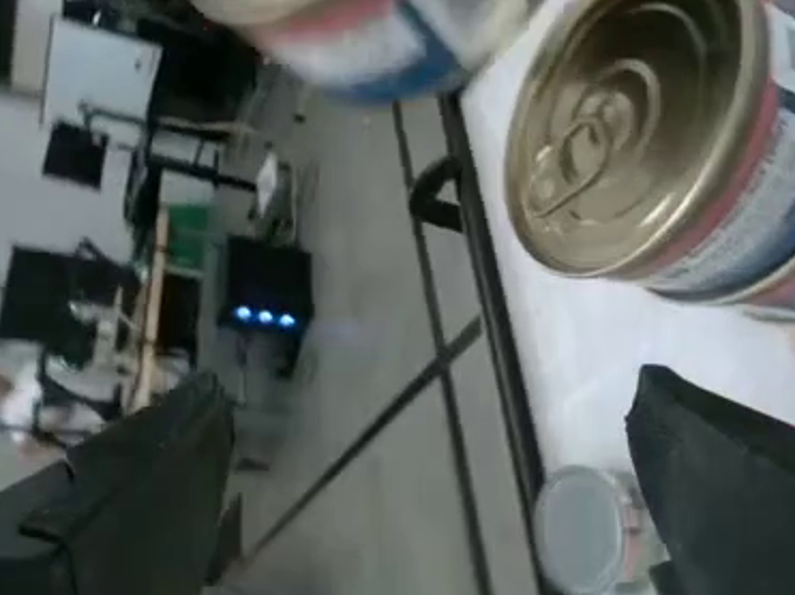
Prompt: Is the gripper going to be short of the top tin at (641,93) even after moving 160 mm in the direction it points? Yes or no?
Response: No

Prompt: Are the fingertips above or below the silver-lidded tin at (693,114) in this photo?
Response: Below

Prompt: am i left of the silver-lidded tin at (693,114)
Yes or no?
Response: Yes

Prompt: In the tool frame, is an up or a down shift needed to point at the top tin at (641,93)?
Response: Up

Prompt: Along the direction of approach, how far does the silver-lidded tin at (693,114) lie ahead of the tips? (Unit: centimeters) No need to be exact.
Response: Approx. 6 cm

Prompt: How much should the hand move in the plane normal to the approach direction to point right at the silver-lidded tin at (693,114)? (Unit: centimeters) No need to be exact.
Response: 6 cm to the right / 4 cm up

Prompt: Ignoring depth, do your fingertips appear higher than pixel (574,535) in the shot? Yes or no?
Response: Yes

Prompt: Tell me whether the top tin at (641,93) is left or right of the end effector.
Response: Right

